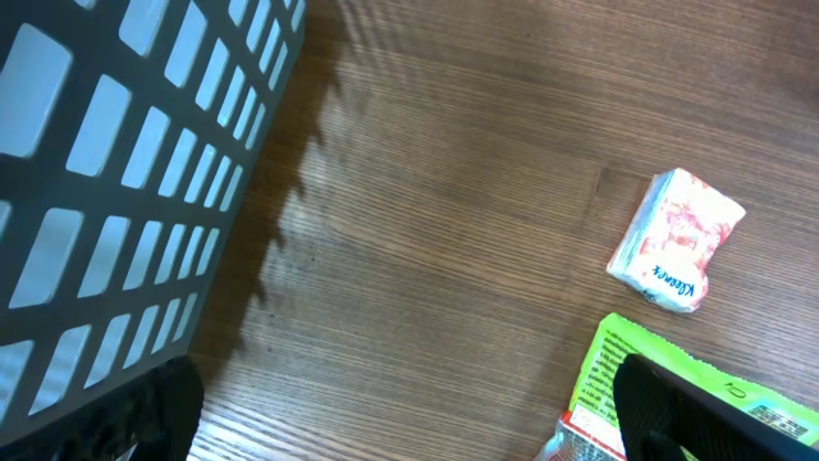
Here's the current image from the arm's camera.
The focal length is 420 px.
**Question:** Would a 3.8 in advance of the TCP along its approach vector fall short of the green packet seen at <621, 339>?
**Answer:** yes

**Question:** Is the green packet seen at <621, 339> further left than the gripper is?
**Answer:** no

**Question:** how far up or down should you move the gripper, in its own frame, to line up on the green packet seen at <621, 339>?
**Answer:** down: 3.9 in

